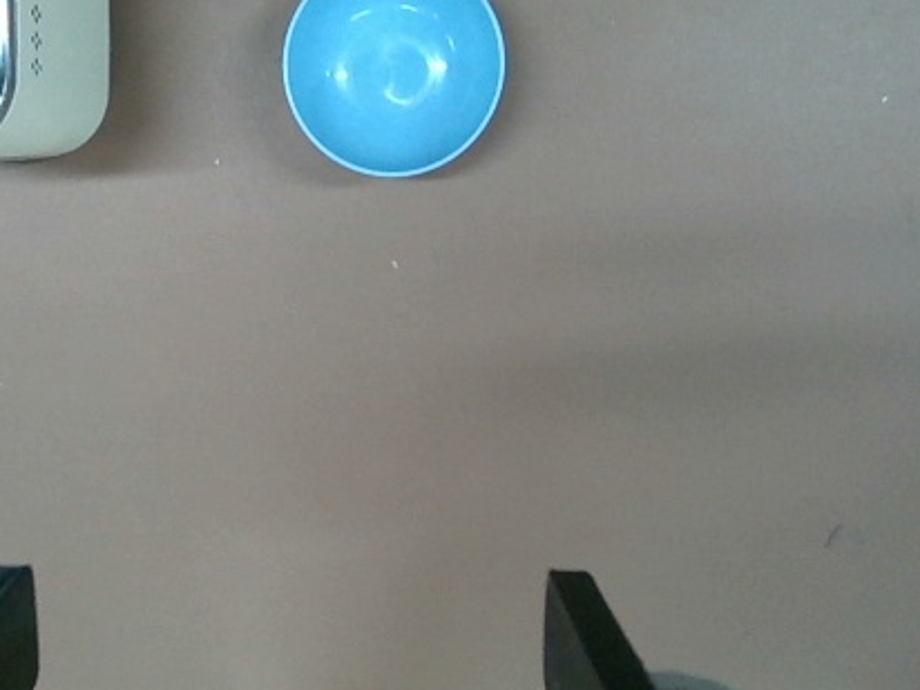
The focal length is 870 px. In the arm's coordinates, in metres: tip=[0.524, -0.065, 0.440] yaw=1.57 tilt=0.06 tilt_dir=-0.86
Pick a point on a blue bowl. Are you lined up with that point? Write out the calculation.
Blue bowl: at (394, 52)
Going straight down, the gripper lands at: (357, 305)
Offset right in the image ≈ 0.026 m
Offset up in the image ≈ 0.166 m
Image right, in the arm's axes = (cos(yaw), sin(yaw)) = (cos(1.57), sin(1.57)) = (0.001, 1.000)
Image up, in the arm's axes = (-sin(yaw), cos(yaw)) = (-1.000, 0.001)
Move = offset right · image right + offset up · image up = 0.026 · (0.001, 1.000) + 0.166 · (-1.000, 0.001) = (-0.166, 0.026) m
Goal = tip + move = (0.524, -0.065) + (-0.166, 0.026) = (0.358, -0.039) m
Distance to move = √((-0.166)² + 0.026²) = 0.168 m
Lined up (within 0.02 m)? 0.168 ≥ 0.02, so no
